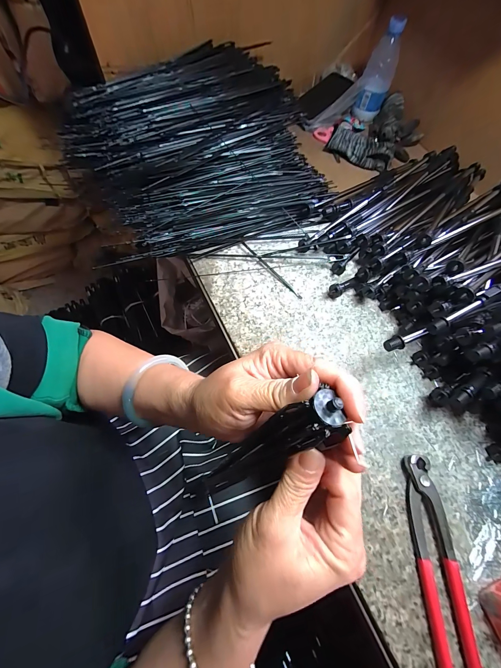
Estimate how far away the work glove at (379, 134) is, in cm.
57.5
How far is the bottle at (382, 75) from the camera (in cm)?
56.5
